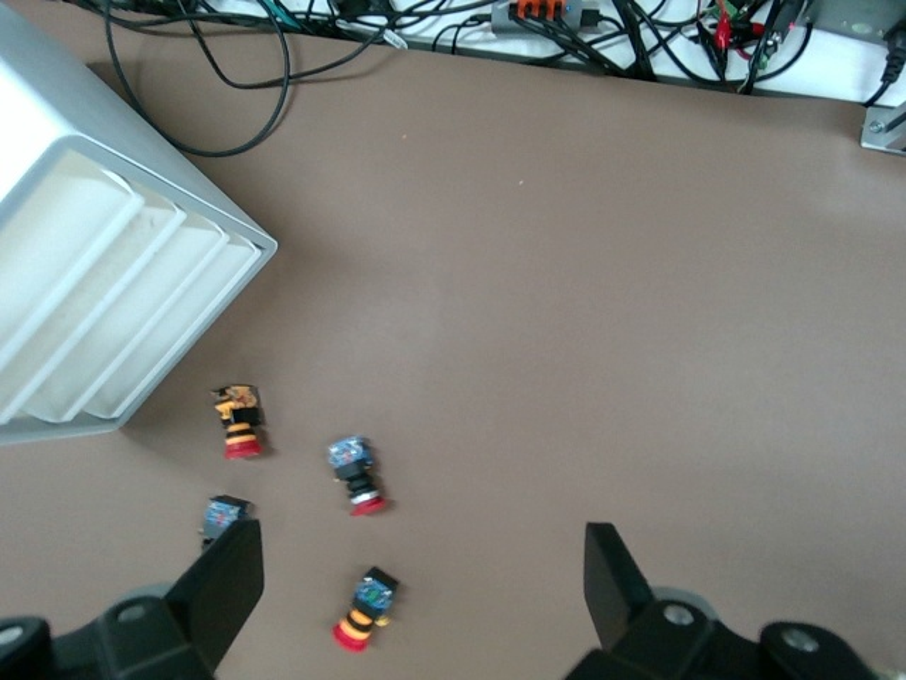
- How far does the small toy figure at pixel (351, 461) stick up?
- approx. 0.03 m
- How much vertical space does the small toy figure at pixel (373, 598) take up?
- approx. 0.03 m
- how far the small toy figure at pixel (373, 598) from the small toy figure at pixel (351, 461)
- approx. 0.14 m
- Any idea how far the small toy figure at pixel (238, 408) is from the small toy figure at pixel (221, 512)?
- approx. 0.11 m
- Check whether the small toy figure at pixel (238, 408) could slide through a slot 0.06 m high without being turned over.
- yes
